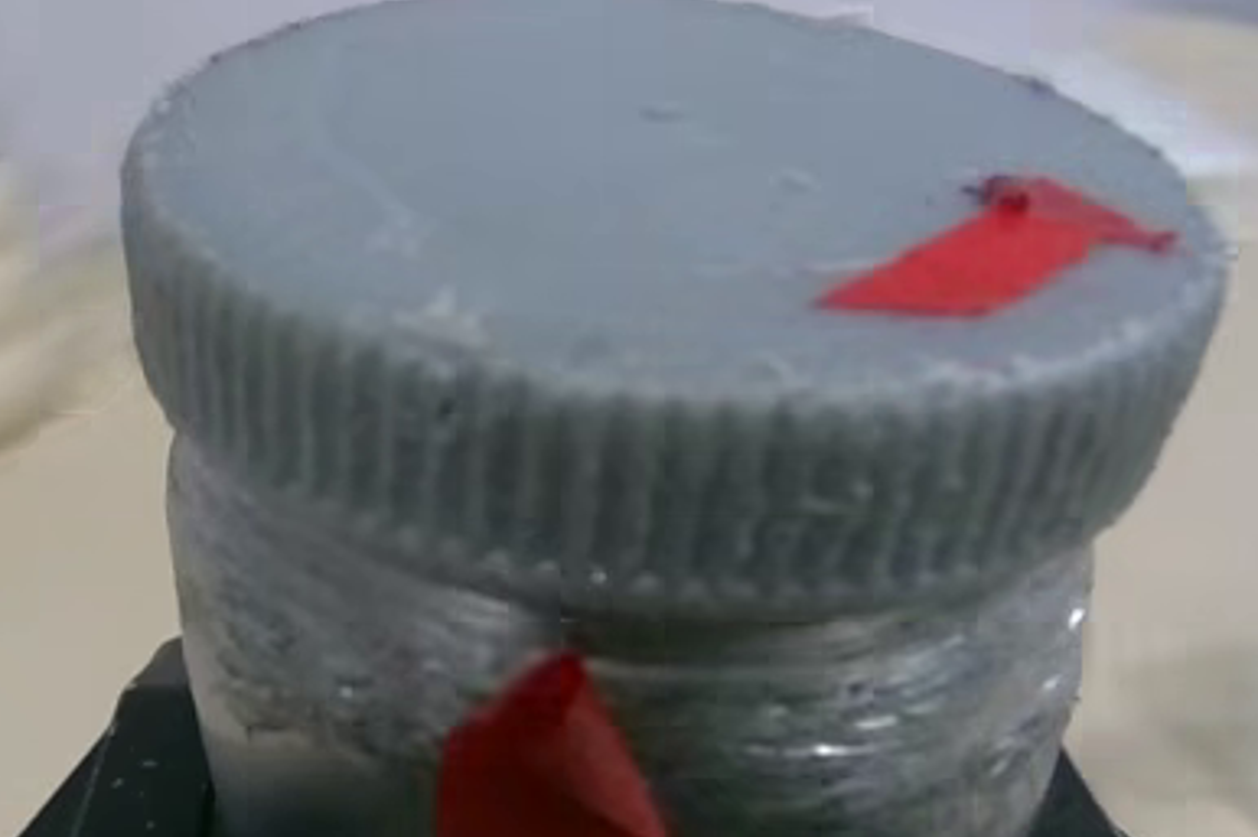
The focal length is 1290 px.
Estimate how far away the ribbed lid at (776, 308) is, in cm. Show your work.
Physical size ≈ 4.7 cm
Edge pixels: (132, 275), (1210, 331)
Size in pixels = √((1210 − 132)² + (331 − 275)²) = 1079 px
Depth = focal length × physical size / size in pixels = 1290 × 4.7 / 1079 = 5.6 cm
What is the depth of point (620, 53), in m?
0.069
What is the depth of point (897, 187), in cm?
5.9
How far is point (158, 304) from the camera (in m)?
0.056
